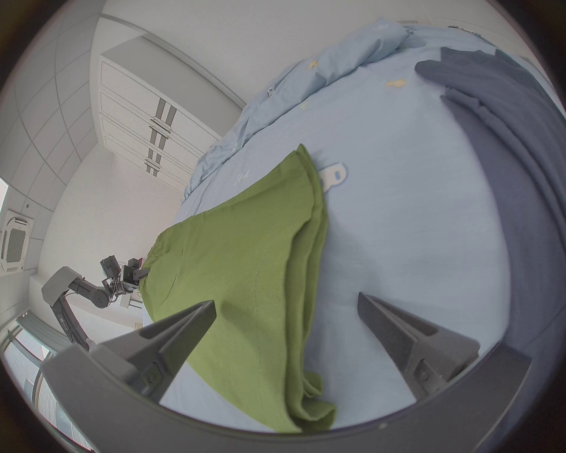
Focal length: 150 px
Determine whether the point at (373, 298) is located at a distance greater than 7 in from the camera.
No
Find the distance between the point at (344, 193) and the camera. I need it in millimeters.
125 mm.
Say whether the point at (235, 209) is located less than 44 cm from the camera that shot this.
Yes
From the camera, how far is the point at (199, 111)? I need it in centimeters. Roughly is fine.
It's about 98 cm away.
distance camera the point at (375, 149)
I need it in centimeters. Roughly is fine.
The point at (375, 149) sits about 12 cm away.
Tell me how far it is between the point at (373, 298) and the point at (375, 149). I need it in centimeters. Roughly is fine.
About 13 cm apart.
